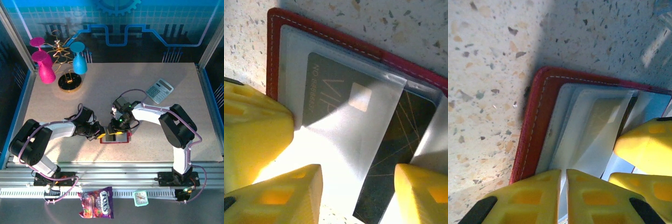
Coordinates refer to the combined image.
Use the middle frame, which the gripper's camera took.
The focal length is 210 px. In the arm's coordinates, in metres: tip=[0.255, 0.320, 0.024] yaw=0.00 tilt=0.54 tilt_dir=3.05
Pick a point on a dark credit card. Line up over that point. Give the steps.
Dark credit card: pixel (412, 126)
Where the gripper would land: (366, 165)
Error right in the image ≈ 0.019 m
Error up in the image ≈ 0.027 m
Image right, in the arm's axes = (cos(yaw), sin(yaw)) = (cos(0.00), sin(0.00)) = (1.000, 0.000)
Image up, in the arm's axes = (-sin(yaw), cos(yaw)) = (0.000, 1.000)
Move = error right * image right + error up * image up = 0.019 * (1.000, 0.000) + 0.027 * (0.000, 1.000) = (0.019, 0.027) m
Goal = tip + move = (0.255, 0.320) + (0.019, 0.027) = (0.274, 0.347) m
Distance to move = sqrt(0.019^2 + 0.027^2) = 0.033 m
Lined up to begin with (within 0.02 m)? 0.033 >= 0.02, so no
